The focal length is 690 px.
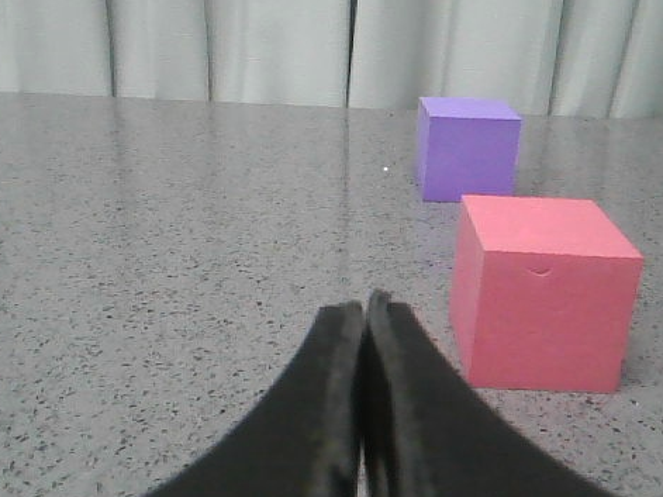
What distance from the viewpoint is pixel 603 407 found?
0.27 m

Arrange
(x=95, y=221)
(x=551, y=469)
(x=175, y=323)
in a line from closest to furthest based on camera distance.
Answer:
(x=551, y=469) < (x=175, y=323) < (x=95, y=221)

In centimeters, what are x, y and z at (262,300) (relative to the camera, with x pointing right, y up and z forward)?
(-3.3, -2.5, 33.8)

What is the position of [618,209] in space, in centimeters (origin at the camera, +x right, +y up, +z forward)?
(19.6, 2.7, 46.5)

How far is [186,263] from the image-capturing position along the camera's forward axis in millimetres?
373

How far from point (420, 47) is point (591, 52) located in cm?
17.5

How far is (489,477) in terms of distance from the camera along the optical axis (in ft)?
0.23

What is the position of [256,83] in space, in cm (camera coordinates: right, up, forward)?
(-7.7, 17.0, 70.6)

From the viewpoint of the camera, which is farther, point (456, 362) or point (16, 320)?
point (16, 320)

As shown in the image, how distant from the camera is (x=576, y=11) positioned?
67.7 cm

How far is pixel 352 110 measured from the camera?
0.70 metres

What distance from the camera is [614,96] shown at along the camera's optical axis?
0.71m

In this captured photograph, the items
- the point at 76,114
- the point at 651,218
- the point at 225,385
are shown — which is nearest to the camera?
the point at 225,385

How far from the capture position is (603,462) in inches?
9.53

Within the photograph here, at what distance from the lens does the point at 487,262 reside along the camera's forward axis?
10.07 inches

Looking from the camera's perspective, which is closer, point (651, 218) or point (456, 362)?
point (456, 362)

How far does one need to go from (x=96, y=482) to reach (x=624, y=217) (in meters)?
0.36

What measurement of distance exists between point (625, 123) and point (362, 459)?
0.67 meters

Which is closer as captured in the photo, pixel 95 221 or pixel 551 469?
pixel 551 469

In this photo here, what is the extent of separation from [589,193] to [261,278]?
265mm

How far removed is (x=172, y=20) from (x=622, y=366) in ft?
1.79

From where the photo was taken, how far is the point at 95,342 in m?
0.30

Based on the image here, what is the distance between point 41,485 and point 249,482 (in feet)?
0.62
